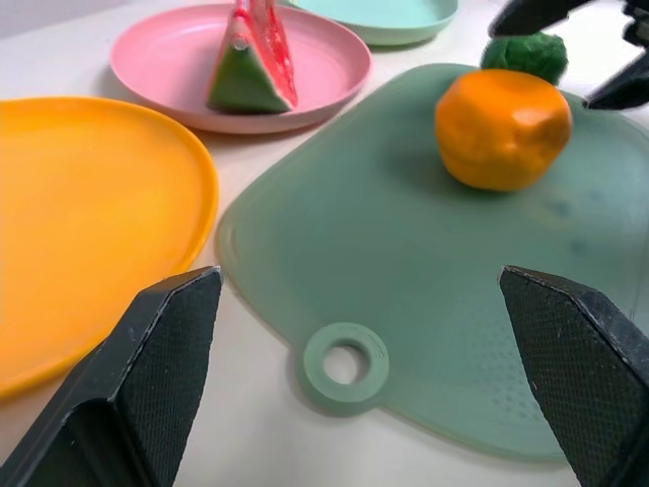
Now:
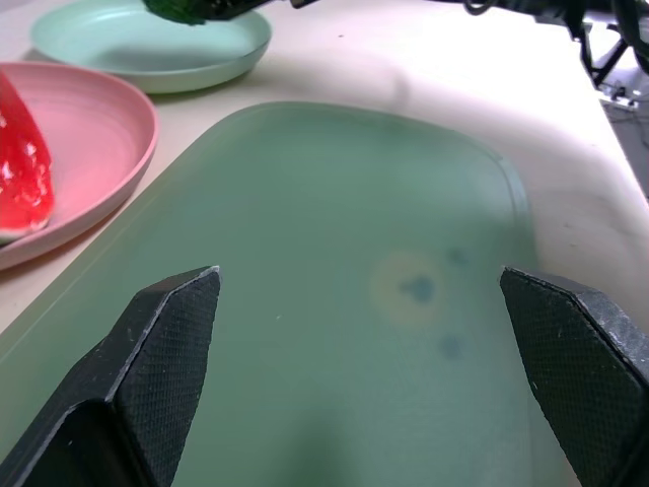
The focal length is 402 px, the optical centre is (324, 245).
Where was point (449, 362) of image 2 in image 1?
[571, 257]
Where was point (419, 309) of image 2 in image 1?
[553, 221]
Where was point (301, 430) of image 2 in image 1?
[459, 263]
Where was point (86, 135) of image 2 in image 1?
[310, 63]
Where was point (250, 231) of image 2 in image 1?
[430, 147]
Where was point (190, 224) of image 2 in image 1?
[385, 134]
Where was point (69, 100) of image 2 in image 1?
[299, 38]
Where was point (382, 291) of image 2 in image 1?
[526, 204]
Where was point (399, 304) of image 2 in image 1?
[538, 215]
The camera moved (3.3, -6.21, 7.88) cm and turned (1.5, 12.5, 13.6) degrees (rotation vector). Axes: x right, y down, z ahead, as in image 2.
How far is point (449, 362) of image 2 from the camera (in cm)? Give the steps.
Match in image 1: (571, 257)
Lens distortion: small
Without the rotation = (571, 257) rotated by (-1.5, -12.5, -13.6) degrees = (461, 223)
Parallax in y = 223 - 362 = -139 px
Pixels from centre = 223 - 245 = -22 px
Depth = (focal length * move down - pixels from centre * move ahead) / parallax = (402 * (-6.21) - (-22) * 7.88) / (-139) = (-2496.42 - (-173.36)) / (-139) = -2323.06 / (-139) = 16.7 cm
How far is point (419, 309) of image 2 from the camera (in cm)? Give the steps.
Match in image 1: (553, 221)
Lens distortion: small
Without the rotation = (553, 221) rotated by (-1.5, -12.5, -13.6) degrees = (439, 195)
Parallax in y = 195 - 309 = -114 px
Pixels from centre = 195 - 245 = -50 px
Depth = (focal length * move down - pixels from centre * move ahead) / parallax = (402 * (-6.21) - (-50) * 7.88) / (-114) = (-2496.42 - (-394)) / (-114) = -2102.42 / (-114) = 18.4 cm
